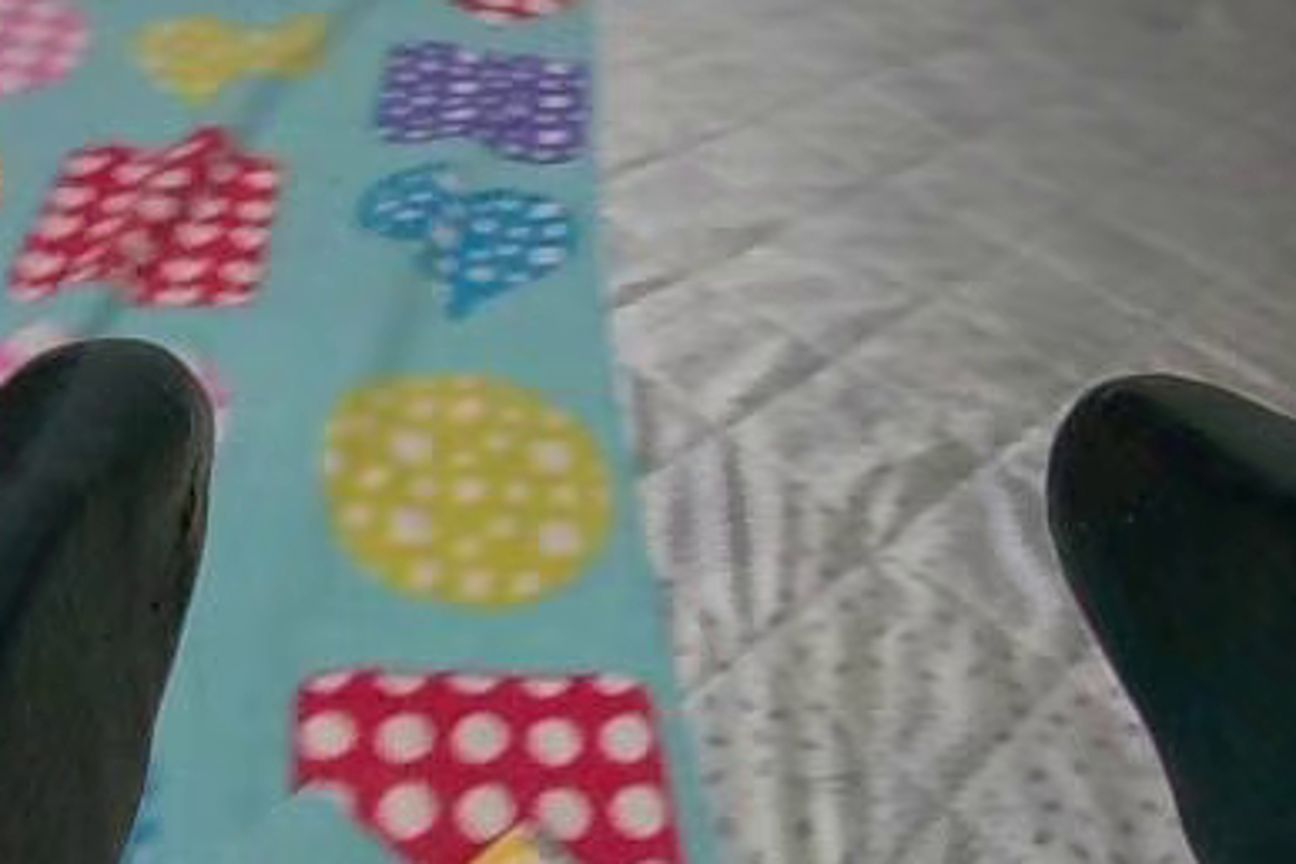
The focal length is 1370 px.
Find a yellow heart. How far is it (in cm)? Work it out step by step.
Pixel: (192, 51)
Edges: (138, 58), (319, 58)
Size in the image = 319 - 138 = 181 px
Actual size ~ 10.9 cm
Depth = focal length * actual size / size in the image = 1370 * 10.9 / 181 = 82.5 cm
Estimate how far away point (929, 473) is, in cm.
65.9
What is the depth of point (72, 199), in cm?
70.3
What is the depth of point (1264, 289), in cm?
85.4
